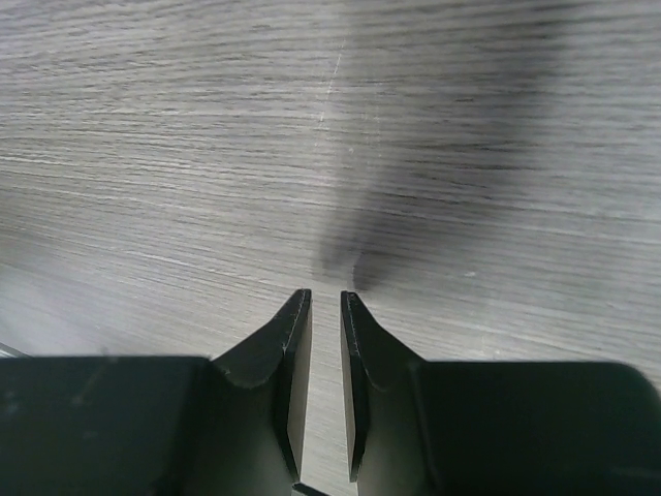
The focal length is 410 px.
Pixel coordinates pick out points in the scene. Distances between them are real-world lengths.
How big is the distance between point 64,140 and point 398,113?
0.481ft

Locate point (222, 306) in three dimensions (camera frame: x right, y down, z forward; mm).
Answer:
(-56, 30, 208)

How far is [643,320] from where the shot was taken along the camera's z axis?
109 millimetres

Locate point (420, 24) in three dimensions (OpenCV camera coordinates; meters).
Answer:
(0.019, -0.047, 0.085)

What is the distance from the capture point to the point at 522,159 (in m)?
0.094

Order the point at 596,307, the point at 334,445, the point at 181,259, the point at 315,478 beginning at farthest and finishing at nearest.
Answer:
1. the point at 315,478
2. the point at 334,445
3. the point at 181,259
4. the point at 596,307

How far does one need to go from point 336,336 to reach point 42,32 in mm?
155

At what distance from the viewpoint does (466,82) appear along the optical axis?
0.088 meters

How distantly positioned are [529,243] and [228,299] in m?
0.141

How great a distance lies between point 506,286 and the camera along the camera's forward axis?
0.121 meters

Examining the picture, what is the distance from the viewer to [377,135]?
10.6 centimetres

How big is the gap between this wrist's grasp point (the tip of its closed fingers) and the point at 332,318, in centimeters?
2.6

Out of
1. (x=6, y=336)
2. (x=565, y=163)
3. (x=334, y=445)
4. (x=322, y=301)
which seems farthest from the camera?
(x=6, y=336)

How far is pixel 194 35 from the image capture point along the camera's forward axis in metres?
0.109

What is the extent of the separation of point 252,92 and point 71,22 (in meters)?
0.064

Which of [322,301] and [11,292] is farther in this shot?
[11,292]

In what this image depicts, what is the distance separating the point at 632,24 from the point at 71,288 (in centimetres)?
33.5

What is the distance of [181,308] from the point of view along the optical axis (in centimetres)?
23.2

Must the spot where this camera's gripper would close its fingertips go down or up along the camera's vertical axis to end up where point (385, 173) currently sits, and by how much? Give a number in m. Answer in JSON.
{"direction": "up", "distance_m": 0.039}

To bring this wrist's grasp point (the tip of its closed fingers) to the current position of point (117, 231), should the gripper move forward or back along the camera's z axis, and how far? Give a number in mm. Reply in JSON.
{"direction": "forward", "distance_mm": 53}

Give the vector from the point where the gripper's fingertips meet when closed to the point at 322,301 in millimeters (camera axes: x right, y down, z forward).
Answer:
(-1, 4, 17)

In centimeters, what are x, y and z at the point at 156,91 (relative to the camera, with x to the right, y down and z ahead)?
(-5.6, -5.0, 12.8)

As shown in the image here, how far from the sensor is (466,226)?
0.371 ft

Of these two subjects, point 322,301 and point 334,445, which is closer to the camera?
point 322,301

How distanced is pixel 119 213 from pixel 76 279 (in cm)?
12.0

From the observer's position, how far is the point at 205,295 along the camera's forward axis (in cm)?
20.7
